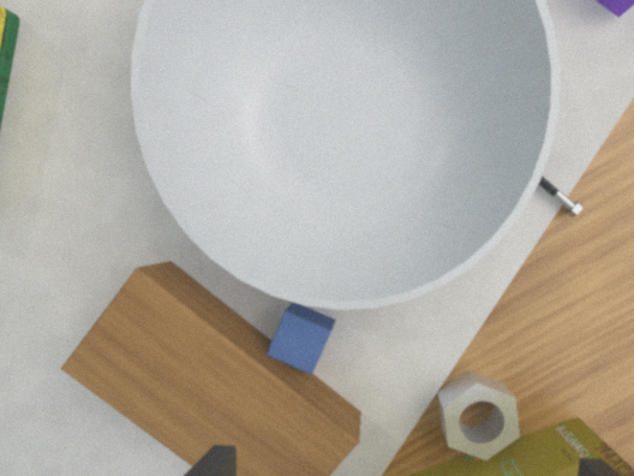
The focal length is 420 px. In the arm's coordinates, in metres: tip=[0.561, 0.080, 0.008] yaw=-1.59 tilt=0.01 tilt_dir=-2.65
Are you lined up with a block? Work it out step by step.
Block: pixel (300, 337)
Spot straight below the gripper: (390, 357)
Gap right in the picture: about -0.039 m
Gap up in the picture: about 0.014 m
Picture right, in the arm's axes = (cos(yaw), sin(yaw)) = (cos(-1.59), sin(-1.59)) = (-0.019, -1.000)
Picture up, in the arm's axes = (-sin(yaw), cos(yaw)) = (1.000, -0.019)
Move = gap right * picture right + gap up * picture up = -0.039 * (-0.019, -1.000) + 0.014 * (1.000, -0.019) = (0.015, 0.039) m
New position = tip + move = (0.561, 0.080) + (0.015, 0.039) = (0.576, 0.119) m
Distance to move = sqrt(0.015^2 + 0.039^2) = 0.042 m
Lined up (within 0.02 m)? 0.042 >= 0.02, so no
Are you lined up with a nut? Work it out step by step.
Nut: pixel (485, 432)
Spot straight below the gripper: (390, 357)
Gap right in the picture: about 0.046 m
Gap up in the picture: about -0.032 m
Picture right, in the arm's axes = (cos(yaw), sin(yaw)) = (cos(-1.59), sin(-1.59)) = (-0.019, -1.000)
Picture up, in the arm's axes = (-sin(yaw), cos(yaw)) = (1.000, -0.019)
Move = gap right * picture right + gap up * picture up = 0.046 * (-0.019, -1.000) + (-0.032) * (1.000, -0.019) = (-0.033, -0.045) m
New position = tip + move = (0.561, 0.080) + (-0.033, -0.045) = (0.528, 0.035) m
Distance to move = sqrt((-0.033)^2 + (-0.045)^2) = 0.056 m
Lined up (within 0.02 m)? 0.056 >= 0.02, so no
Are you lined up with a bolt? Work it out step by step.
Bolt: pixel (561, 197)
Spot straight below the gripper: (390, 357)
Gap right in the picture: about 0.072 m
Gap up in the picture: about 0.075 m
Picture right, in the arm's axes = (cos(yaw), sin(yaw)) = (cos(-1.59), sin(-1.59)) = (-0.019, -1.000)
Picture up, in the arm's axes = (-sin(yaw), cos(yaw)) = (1.000, -0.019)
Move = gap right * picture right + gap up * picture up = 0.072 * (-0.019, -1.000) + 0.075 * (1.000, -0.019) = (0.074, -0.073) m
New position = tip + move = (0.561, 0.080) + (0.074, -0.073) = (0.635, 0.007) m
Distance to move = sqrt(0.074^2 + (-0.073)^2) = 0.104 m
Lined up (within 0.02 m)? 0.104 >= 0.02, so no
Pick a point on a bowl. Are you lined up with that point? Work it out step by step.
Bowl: pixel (345, 136)
Spot straight below the gripper: (390, 357)
Gap right in the picture: about -0.023 m
Gap up in the picture: about 0.099 m
Picture right, in the arm's axes = (cos(yaw), sin(yaw)) = (cos(-1.59), sin(-1.59)) = (-0.019, -1.000)
Picture up, in the arm's axes = (-sin(yaw), cos(yaw)) = (1.000, -0.019)
Move = gap right * picture right + gap up * picture up = -0.023 * (-0.019, -1.000) + 0.099 * (1.000, -0.019) = (0.099, 0.021) m
New position = tip + move = (0.561, 0.080) + (0.099, 0.021) = (0.660, 0.101) m
Distance to move = sqrt(0.099^2 + 0.021^2) = 0.101 m
Lined up (within 0.02 m)? 0.101 >= 0.02, so no
